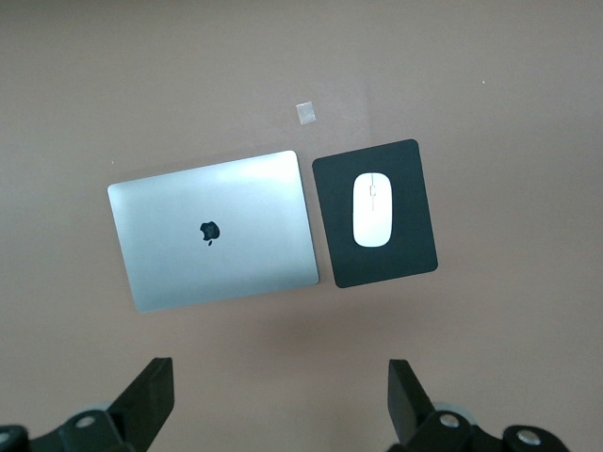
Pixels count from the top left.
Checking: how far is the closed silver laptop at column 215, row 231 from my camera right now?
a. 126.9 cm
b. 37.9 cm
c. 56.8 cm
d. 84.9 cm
c
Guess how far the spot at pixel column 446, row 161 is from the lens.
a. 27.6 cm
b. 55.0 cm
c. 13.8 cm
b
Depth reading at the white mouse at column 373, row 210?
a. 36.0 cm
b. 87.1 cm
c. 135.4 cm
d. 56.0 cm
d
